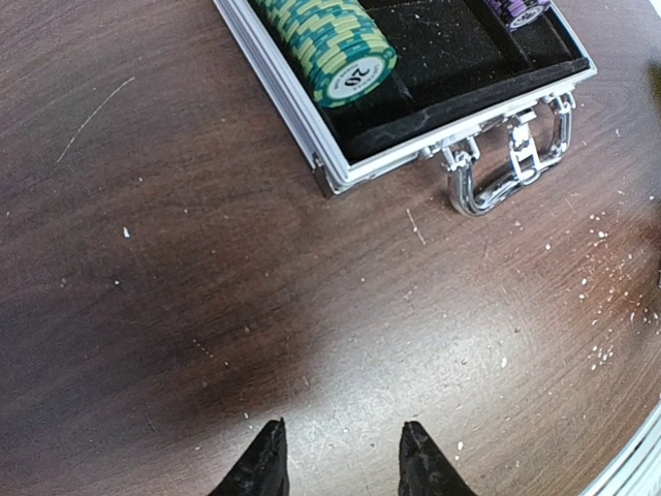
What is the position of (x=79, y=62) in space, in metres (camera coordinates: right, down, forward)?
(-0.135, -0.102, 0.126)

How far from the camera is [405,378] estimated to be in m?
0.154

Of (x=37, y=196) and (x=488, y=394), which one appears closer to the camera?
(x=37, y=196)

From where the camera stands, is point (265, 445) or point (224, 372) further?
point (224, 372)

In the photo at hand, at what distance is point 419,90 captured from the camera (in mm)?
160

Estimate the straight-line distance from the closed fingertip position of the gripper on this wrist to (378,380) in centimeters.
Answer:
6.0

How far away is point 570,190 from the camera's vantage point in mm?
189

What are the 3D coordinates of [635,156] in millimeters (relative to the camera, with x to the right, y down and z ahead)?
(257, -88, 216)

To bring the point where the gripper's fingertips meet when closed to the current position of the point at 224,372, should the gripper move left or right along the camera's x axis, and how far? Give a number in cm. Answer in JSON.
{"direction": "left", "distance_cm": 4.9}

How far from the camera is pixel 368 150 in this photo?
4.74 inches

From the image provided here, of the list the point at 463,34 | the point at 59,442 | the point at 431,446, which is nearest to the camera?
the point at 431,446

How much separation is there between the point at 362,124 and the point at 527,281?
12.2cm

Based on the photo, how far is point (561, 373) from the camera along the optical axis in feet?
0.582

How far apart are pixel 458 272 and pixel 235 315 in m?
0.105

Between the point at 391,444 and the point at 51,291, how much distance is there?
0.175m

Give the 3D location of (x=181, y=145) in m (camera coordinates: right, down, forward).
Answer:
(-0.070, -0.050, 0.138)

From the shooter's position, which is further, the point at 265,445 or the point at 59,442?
the point at 59,442

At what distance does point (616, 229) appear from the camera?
19.9 cm

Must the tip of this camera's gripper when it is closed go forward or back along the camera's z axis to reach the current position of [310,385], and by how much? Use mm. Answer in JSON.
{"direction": "forward", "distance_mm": 51}

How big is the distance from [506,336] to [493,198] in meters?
0.073

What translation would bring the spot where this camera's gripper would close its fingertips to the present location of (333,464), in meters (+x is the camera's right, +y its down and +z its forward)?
(-0.004, 0.043, 0.050)

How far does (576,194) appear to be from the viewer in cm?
19.0

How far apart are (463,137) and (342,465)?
15.6cm

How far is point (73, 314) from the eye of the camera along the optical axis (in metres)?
0.122

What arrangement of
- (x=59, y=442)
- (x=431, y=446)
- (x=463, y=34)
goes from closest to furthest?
1. (x=431, y=446)
2. (x=59, y=442)
3. (x=463, y=34)

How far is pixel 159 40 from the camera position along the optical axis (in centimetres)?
13.7

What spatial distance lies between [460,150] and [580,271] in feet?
0.414
